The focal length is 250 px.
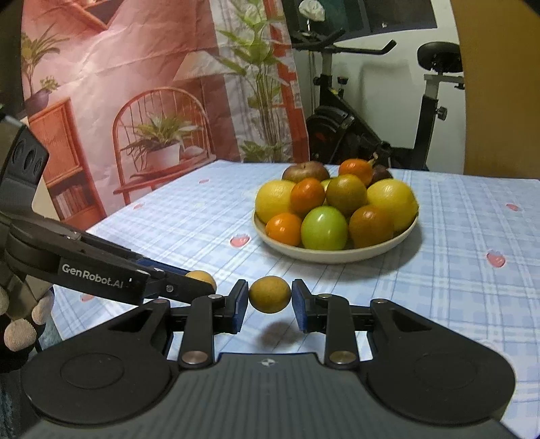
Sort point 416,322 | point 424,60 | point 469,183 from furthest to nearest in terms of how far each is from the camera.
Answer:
point 424,60 > point 469,183 > point 416,322

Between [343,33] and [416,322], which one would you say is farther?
[343,33]

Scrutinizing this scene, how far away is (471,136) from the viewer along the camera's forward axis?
1.370 ft

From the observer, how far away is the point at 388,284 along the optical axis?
19.2 centimetres

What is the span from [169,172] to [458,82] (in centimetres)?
116.0

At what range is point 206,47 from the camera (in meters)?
0.851

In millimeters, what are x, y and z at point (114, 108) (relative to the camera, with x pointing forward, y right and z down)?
(752, -573, -416)

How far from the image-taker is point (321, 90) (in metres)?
1.169

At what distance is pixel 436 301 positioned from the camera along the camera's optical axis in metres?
0.160

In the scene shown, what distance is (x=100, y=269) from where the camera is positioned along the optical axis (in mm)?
94

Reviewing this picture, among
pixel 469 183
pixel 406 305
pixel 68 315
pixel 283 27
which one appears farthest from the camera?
pixel 283 27

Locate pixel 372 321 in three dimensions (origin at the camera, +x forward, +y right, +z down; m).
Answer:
(0.082, 0.039, 0.038)

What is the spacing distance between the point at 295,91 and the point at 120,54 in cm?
82.9

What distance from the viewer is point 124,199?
89.0 centimetres

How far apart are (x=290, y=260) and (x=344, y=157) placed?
108.6cm

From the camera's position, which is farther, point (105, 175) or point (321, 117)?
point (321, 117)

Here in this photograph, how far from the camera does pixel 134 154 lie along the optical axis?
33.79 inches

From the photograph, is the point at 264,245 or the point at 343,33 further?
the point at 343,33

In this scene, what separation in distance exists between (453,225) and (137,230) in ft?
1.510

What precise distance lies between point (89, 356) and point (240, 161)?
3.665 feet

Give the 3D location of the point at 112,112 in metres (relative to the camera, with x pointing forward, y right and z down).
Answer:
(0.755, -0.580, -0.401)

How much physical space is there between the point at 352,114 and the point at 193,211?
97.9 cm

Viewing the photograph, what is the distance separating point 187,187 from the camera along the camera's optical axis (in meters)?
0.540
